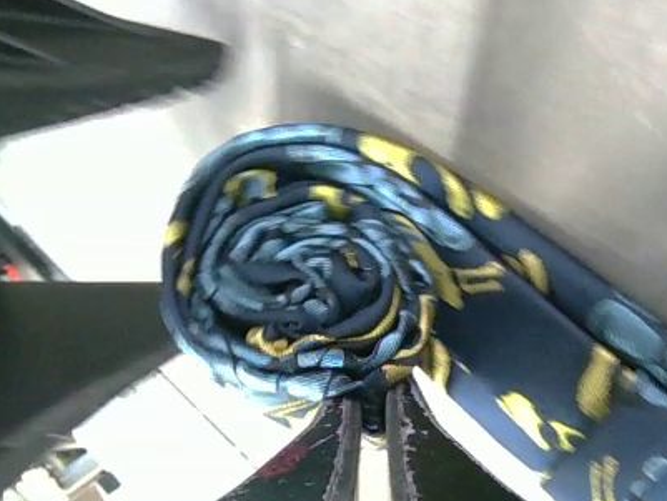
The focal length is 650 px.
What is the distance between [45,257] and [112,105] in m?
0.36

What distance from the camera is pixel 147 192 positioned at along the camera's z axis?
0.26 meters

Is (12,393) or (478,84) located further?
(12,393)

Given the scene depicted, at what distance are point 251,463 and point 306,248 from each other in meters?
0.25

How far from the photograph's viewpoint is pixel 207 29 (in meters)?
0.17

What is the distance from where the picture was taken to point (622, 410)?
0.350 ft

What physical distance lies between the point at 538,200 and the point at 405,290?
0.03 metres

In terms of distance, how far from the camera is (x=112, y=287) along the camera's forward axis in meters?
0.21

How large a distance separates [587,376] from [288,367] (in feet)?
0.19

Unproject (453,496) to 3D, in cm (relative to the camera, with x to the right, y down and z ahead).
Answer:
(1.5, 3.0, 7.7)

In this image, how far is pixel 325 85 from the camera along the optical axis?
0.474ft

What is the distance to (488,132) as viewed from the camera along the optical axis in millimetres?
116

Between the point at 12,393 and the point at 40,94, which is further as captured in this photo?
the point at 12,393

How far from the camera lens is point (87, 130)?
272 mm

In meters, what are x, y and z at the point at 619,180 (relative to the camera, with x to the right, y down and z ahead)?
(0.045, -0.011, 0.100)

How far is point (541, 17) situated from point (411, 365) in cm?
6.6

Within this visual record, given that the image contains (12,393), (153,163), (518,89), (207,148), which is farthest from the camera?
(153,163)

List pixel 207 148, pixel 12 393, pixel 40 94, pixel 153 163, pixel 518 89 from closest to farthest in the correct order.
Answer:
pixel 518 89 < pixel 40 94 < pixel 12 393 < pixel 207 148 < pixel 153 163

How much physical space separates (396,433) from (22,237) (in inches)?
17.94

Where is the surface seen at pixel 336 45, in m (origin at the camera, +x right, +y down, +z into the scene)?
(0.001, -0.041, 0.135)

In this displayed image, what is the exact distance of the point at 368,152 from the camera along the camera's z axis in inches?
5.13

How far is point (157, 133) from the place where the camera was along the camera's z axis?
224 millimetres

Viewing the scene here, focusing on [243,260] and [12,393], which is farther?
[12,393]
